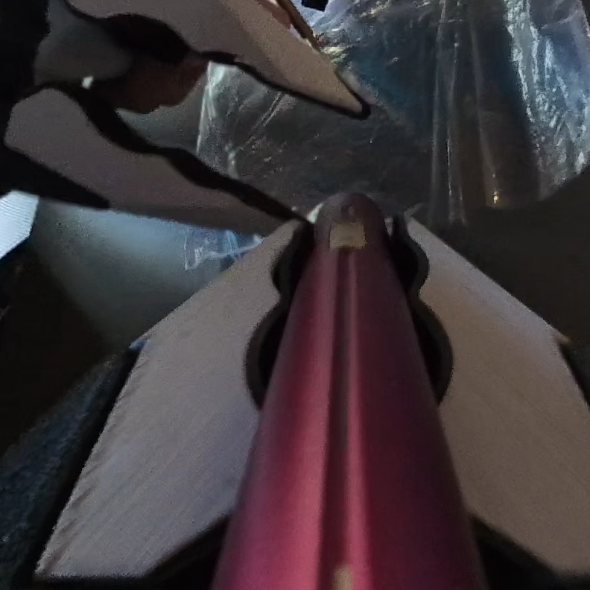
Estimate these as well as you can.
Of pixel x=366, y=588 and pixel x=197, y=537, nearest the camera position is pixel x=366, y=588.
The estimated depth of pixel x=580, y=110 from the camera is 18.3 cm.
The direct distance between pixel x=115, y=289 and pixel x=366, y=588 works out to 25.7 cm.
The z-distance from the camera to pixel x=115, y=289 is 28.3 cm.
The 3D distance between pixel x=580, y=110 and pixel x=197, y=537 comes to 17.7 cm.
